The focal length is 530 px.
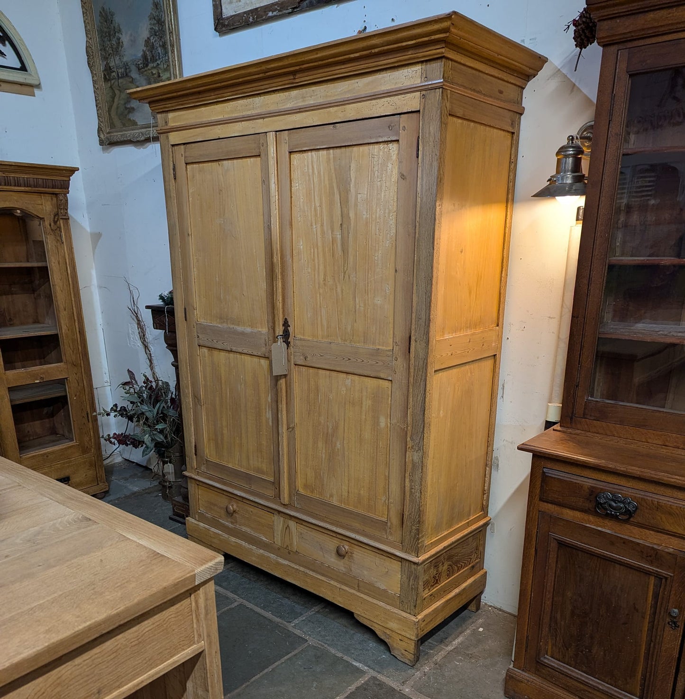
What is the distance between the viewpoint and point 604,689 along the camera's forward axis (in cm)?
154

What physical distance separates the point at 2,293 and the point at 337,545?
2.43 meters

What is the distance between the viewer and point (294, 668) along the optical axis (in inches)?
75.2

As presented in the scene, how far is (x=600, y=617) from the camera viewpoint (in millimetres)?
1530

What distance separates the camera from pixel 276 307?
2027 mm

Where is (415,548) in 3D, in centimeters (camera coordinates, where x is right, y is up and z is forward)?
(25, -69, 183)

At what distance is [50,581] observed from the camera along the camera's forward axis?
973mm

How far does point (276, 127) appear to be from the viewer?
189cm

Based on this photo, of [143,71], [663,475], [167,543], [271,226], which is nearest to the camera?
[167,543]

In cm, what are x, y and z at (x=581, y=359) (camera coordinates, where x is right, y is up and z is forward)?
(73, -3, 160)

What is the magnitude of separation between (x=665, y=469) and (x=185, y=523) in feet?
7.37

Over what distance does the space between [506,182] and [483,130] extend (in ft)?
0.78

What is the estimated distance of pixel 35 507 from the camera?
1259mm

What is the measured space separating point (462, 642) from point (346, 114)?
78.1 inches

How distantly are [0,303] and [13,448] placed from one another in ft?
2.75

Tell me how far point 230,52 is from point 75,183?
1.53 metres

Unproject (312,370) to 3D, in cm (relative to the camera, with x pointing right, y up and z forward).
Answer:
(-11, -8, 199)

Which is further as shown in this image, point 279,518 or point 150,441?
point 150,441

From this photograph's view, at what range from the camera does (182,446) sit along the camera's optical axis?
302 centimetres

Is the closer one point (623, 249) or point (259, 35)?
point (623, 249)

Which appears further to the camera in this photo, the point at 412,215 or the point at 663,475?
the point at 412,215

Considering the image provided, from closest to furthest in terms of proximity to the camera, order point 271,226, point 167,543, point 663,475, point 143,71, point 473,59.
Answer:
point 167,543
point 663,475
point 473,59
point 271,226
point 143,71

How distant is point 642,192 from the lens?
1487mm
